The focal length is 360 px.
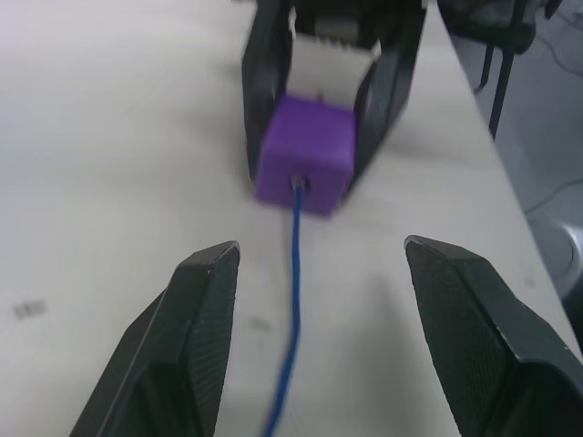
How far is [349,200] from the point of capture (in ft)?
0.469

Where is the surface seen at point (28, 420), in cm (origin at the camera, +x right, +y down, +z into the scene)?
(-6.2, 5.0, 8.6)

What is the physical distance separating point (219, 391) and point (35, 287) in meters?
0.070

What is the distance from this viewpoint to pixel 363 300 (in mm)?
116

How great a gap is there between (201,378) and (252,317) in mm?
46

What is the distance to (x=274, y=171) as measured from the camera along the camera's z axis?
0.400 feet

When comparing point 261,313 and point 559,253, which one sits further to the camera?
point 559,253

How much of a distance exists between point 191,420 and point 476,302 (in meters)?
0.054

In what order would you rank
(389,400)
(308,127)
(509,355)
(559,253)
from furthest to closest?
(559,253) > (308,127) > (389,400) > (509,355)

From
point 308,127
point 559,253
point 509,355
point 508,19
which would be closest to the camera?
point 509,355

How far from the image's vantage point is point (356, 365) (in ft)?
0.334

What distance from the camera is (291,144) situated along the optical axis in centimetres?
11.6

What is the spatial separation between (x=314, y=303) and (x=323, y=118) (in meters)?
0.063

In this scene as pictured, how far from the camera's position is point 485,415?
0.201 ft

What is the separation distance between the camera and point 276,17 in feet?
0.422

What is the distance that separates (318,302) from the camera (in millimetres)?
114

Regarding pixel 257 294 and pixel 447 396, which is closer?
pixel 447 396

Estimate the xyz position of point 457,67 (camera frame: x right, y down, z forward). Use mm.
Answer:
(105, -90, 223)

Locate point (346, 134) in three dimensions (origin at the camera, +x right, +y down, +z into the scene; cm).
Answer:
(2.0, -2.7, 12.4)

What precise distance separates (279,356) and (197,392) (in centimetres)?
4.5

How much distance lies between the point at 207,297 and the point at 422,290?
0.169 ft

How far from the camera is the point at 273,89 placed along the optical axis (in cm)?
12.7
